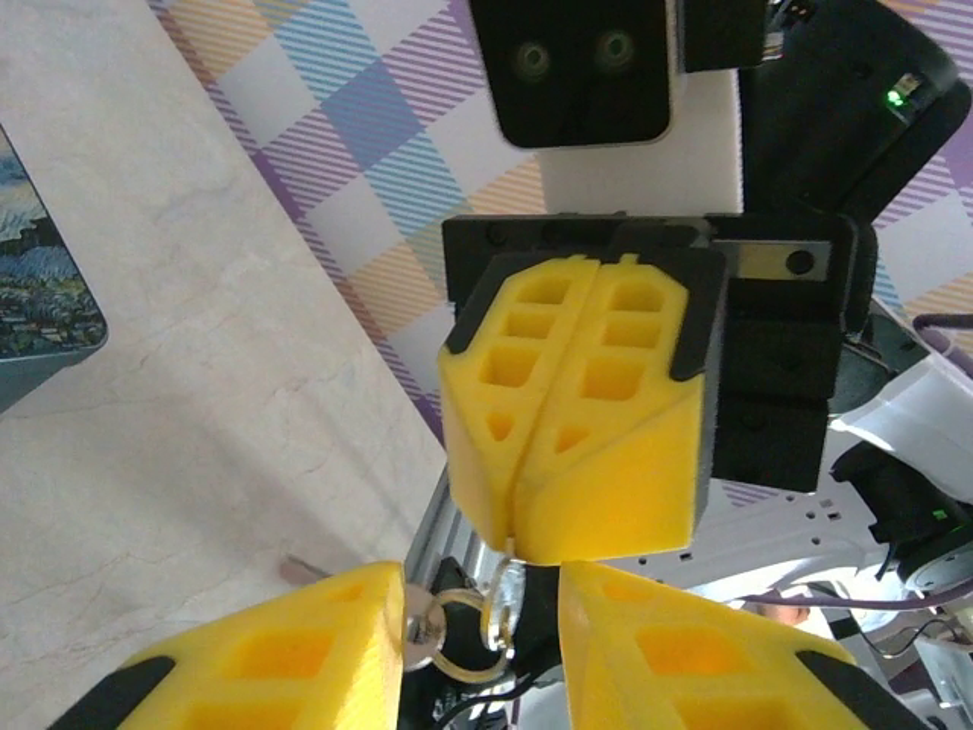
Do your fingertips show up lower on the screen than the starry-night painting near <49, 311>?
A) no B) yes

B

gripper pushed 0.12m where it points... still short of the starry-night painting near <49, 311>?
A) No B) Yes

B

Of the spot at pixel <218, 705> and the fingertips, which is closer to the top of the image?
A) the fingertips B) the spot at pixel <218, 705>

A

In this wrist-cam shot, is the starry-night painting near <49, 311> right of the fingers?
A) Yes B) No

B

